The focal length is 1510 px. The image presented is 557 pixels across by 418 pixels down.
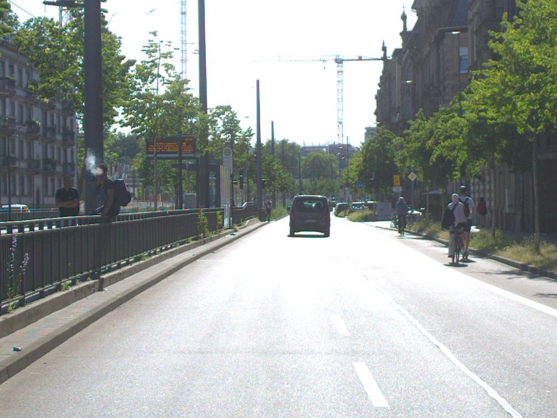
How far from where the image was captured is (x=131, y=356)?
15.0 m

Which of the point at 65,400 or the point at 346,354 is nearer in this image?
the point at 65,400

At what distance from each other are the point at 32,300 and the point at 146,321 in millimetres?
2936

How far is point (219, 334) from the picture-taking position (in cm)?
1750

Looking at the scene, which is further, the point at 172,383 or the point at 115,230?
the point at 115,230

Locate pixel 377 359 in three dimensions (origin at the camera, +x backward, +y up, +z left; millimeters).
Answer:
(-14884, -1473, -975)

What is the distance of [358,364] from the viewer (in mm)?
14375

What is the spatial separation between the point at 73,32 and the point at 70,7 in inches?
122

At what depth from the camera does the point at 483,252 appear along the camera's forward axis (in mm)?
41540

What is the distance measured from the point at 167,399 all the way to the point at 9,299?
165 inches

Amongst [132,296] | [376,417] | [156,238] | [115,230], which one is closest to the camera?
[376,417]

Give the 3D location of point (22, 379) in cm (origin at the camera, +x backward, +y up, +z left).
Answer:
(-1271, -142, 215)

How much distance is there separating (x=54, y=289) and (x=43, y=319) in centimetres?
150

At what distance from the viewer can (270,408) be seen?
11315 millimetres

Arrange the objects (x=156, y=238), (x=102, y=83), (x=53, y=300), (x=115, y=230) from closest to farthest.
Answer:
(x=53, y=300), (x=115, y=230), (x=102, y=83), (x=156, y=238)

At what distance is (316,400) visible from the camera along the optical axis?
38.8 feet

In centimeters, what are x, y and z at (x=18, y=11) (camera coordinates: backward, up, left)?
(-1724, 223, 296)

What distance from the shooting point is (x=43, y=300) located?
723 inches

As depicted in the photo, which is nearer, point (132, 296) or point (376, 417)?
point (376, 417)

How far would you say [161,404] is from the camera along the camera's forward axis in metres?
11.6

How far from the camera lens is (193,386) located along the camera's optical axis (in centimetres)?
1263

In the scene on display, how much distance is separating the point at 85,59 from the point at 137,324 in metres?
11.6

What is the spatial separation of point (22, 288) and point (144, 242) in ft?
41.5
